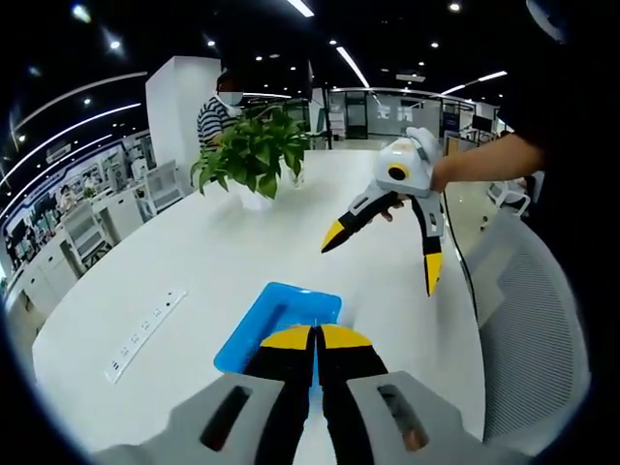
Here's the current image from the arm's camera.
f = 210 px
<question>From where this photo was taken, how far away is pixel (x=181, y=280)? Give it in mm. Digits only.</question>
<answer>402</answer>
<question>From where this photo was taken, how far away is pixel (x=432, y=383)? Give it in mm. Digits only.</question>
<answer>187</answer>
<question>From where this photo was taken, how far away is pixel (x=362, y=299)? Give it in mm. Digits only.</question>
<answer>339</answer>
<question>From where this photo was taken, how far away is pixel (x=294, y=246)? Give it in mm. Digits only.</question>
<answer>493</answer>
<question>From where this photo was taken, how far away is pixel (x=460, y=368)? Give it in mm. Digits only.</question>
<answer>190</answer>
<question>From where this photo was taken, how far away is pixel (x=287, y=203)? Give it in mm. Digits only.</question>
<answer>721</answer>
